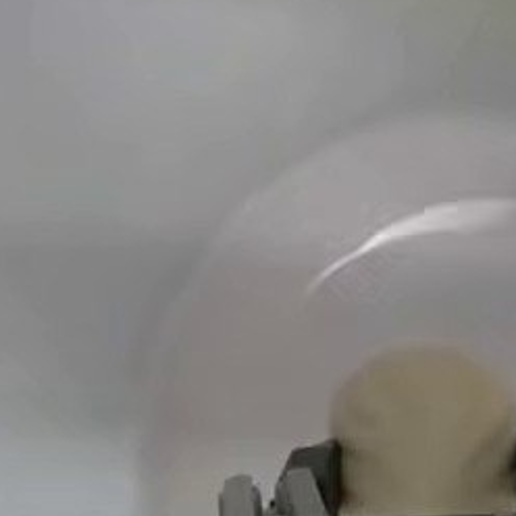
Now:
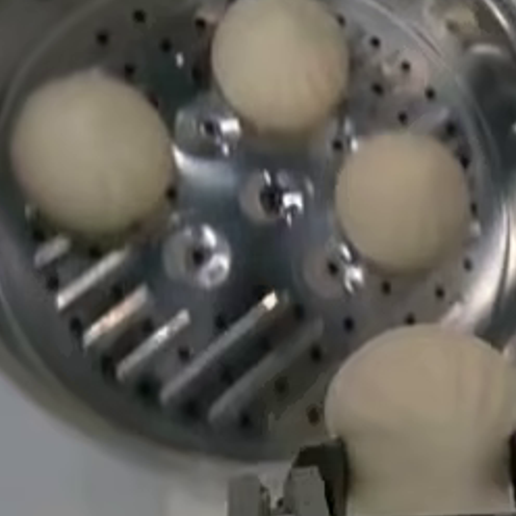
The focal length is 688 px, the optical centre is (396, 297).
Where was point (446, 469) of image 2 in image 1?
moved
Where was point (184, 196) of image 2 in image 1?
out of view
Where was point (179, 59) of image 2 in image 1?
out of view
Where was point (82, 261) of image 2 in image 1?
out of view
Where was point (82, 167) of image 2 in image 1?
out of view
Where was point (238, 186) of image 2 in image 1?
out of view
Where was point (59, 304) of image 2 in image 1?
out of view
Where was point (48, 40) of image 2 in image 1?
out of view
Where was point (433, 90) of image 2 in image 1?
out of view
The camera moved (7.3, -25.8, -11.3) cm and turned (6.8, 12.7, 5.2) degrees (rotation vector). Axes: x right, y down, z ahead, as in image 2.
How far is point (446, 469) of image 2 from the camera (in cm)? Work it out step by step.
Same point in image 1: it moved, so can't triangulate
Estimated depth: about 21.7 cm
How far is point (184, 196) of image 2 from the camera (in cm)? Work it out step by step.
Same point in image 1: out of view, so can't triangulate
Estimated depth: about 36.7 cm
